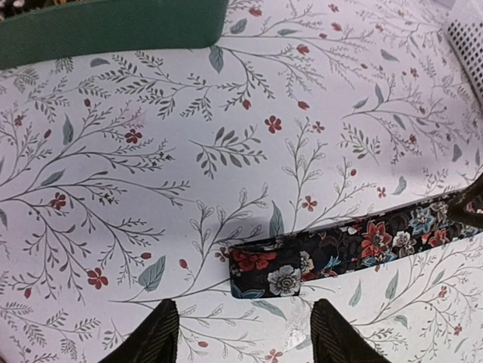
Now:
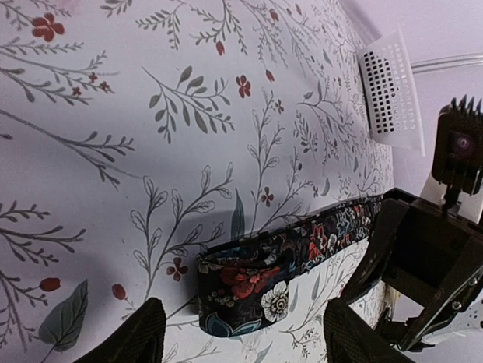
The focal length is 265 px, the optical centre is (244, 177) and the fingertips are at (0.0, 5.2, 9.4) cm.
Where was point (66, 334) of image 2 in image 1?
[152, 282]
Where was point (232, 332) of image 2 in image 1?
[242, 294]
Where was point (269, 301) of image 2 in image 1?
[275, 278]
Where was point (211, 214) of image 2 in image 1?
[250, 219]
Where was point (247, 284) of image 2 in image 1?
[248, 261]
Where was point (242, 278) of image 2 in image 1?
[244, 257]
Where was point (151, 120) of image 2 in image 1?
[198, 168]
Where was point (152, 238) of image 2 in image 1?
[204, 235]
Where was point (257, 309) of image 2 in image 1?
[262, 282]
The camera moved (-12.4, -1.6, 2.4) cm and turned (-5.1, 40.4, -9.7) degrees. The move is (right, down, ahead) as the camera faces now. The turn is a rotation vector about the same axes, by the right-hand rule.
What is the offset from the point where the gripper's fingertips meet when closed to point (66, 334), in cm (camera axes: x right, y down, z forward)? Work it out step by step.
Same point in image 1: (152, 282)
Lens distortion: significant, but it mostly cancels in the depth
Without the rotation = (152, 282) rotated by (5.1, -40.4, 9.7) degrees = (-230, 279)
Shift in x = -230 − 66 = -296 px
Pixels from centre = -230 − 244 = -474 px
Depth = (focal length × move right − pixels from centre × move ahead) ÷ shift = (265 × (-12.4) − (-474) × 2.4) ÷ (-296) = (-3286 − (-1137.6)) ÷ (-296) = -2148.4 ÷ (-296) = 7.3 cm
Right of the camera ≈ -6.7 cm
Down from the camera ≈ 5.9 cm
Offset = (right, down, depth) − fingertips = (-6.7, 5.9, 7.3) − (0.0, 5.2, 9.4) = (-6.7, 0.7, -2.1) cm
Is that point where the fingertips would close? no
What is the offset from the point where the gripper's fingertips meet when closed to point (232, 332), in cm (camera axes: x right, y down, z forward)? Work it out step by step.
Same point in image 1: (242, 294)
Lens distortion: significant, but it mostly cancels in the depth
Without the rotation = (242, 294) rotated by (5.1, -40.4, 9.7) degrees = (-7, 279)
Shift in x = -7 − 232 = -239 px
Pixels from centre = -7 − 244 = -251 px
Depth = (focal length × move right − pixels from centre × move ahead) ÷ shift = (265 × (-12.4) − (-251) × 2.4) ÷ (-239) = (-3286 − (-602.4)) ÷ (-239) = -2683.6 ÷ (-239) = 11.2 cm
Right of the camera ≈ -0.5 cm
Down from the camera ≈ 7.3 cm
Offset = (right, down, depth) − fingertips = (-0.5, 7.3, 11.2) − (0.0, 5.2, 9.4) = (-0.5, 2.1, 1.8) cm
Is that point where the fingertips would close? no
